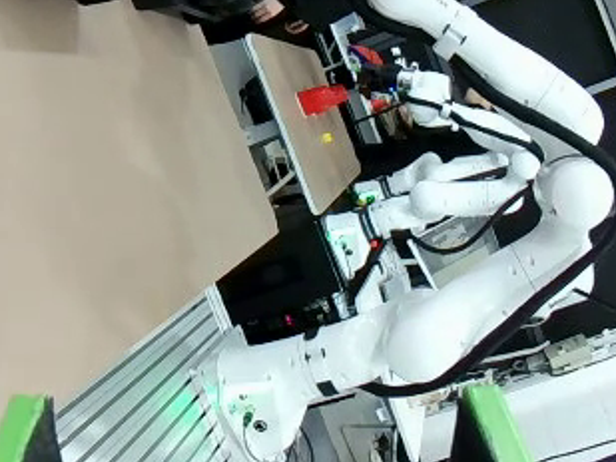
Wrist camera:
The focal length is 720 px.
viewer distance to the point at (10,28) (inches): 26.8
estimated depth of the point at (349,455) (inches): 159.4
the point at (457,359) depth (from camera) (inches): 41.2
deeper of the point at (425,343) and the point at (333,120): point at (333,120)
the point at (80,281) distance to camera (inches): 26.1
